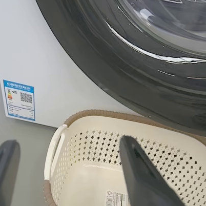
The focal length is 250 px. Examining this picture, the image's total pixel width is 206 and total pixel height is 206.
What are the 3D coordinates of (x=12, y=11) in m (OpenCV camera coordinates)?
(-0.143, -0.143, 0.378)

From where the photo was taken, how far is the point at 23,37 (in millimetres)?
407

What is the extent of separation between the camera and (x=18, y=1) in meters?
0.364

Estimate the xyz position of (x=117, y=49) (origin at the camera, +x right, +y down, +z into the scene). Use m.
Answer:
(0.018, -0.077, 0.371)

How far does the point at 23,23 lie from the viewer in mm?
389

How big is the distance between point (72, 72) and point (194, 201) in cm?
31.7

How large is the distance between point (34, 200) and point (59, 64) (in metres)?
0.260

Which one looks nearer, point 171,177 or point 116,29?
point 116,29

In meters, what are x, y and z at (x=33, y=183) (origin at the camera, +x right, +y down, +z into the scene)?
(-0.140, 0.162, 0.487)

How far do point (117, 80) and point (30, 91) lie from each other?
0.201m

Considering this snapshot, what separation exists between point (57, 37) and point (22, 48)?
0.290 ft

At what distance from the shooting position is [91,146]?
0.516 metres

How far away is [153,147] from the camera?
19.82 inches

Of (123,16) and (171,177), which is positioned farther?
(171,177)

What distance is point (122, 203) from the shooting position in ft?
1.605

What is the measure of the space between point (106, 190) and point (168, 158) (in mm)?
137

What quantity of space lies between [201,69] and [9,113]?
15.92 inches

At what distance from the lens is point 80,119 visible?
0.457 meters

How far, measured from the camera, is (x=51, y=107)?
1.703 feet

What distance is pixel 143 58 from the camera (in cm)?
37.5

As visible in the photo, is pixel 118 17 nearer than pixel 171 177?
Yes
